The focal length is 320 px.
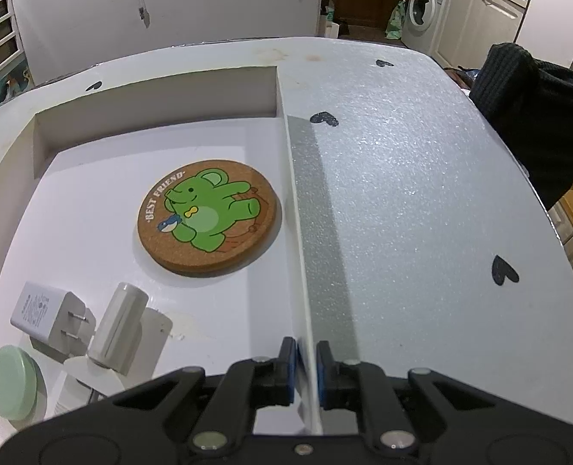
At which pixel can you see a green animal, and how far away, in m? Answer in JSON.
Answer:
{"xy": [209, 217], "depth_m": 0.210}

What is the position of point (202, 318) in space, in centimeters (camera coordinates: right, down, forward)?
(-5.0, 4.9, 17.7)

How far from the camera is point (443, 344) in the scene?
16.7cm

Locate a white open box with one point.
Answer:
(294, 212)

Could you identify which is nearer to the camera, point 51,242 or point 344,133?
point 51,242

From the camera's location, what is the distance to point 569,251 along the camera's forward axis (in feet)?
3.18

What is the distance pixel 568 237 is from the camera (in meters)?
0.98

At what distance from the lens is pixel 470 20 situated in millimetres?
1482

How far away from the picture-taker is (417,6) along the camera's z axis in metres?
2.06

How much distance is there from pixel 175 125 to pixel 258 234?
0.17 meters

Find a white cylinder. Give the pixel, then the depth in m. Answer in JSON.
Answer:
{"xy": [116, 325], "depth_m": 0.147}

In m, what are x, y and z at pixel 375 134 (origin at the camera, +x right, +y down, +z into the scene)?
(0.083, -0.095, 0.288)

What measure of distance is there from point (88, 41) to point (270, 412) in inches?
51.48

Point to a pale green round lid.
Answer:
[12,381]

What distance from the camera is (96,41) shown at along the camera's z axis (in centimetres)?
86.7

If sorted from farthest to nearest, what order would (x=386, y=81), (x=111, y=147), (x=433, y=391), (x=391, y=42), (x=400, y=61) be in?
(x=391, y=42) > (x=400, y=61) > (x=386, y=81) > (x=111, y=147) > (x=433, y=391)

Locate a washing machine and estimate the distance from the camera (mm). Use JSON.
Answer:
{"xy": [421, 10], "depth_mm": 2036}

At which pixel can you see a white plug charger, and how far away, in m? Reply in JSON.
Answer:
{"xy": [48, 315], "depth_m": 0.149}

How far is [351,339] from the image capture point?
0.17 metres

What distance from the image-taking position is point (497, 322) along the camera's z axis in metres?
0.17

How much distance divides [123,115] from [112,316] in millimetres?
228

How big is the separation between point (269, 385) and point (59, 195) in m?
0.28

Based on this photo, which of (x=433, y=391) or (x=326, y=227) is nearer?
(x=433, y=391)
